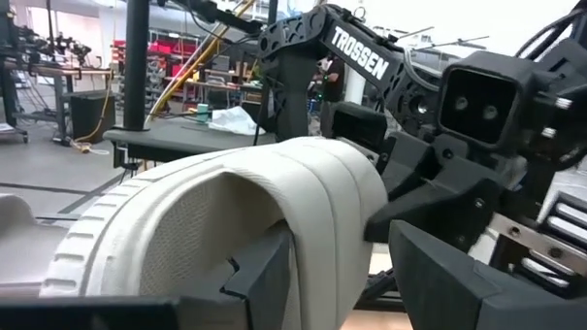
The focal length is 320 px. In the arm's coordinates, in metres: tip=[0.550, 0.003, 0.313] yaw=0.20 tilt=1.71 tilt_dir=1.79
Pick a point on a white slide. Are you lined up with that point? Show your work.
White slide: pixel (190, 212)
Spot straight below the gripper: (333, 284)
Offset right in the picture ≈ -0.047 m
Offset up in the picture ≈ -0.016 m (measured parallel to the ground, though from here the point appears above the landing spot)
Picture right, in the arm's axes = (cos(yaw), sin(yaw)) = (cos(0.20), sin(0.20)) = (0.980, 0.199)
Picture up, in the arm's axes = (-sin(yaw), cos(yaw)) = (-0.199, 0.980)
Move = offset right · picture right + offset up · picture up = -0.047 · (0.980, 0.199) + (-0.016) · (-0.199, 0.980) = (-0.043, -0.025) m
Target = tip + move = (0.550, 0.003) + (-0.043, -0.025) = (0.507, -0.022) m
Length of the move = √((-0.043)² + (-0.025)²) = 0.050 m
Lined up (within 0.02 m)? 0.050 ≥ 0.02, so no
